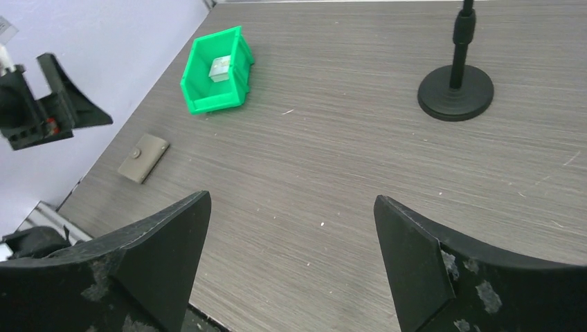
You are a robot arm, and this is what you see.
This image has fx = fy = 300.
Is the point at (203, 39) nearer to the camera than the point at (409, 107), or the other way round? The point at (409, 107).
What distance is the point at (202, 181) from the camera at? 0.570 metres.
which one closer to camera, the point at (378, 284) or the point at (213, 175)? The point at (378, 284).
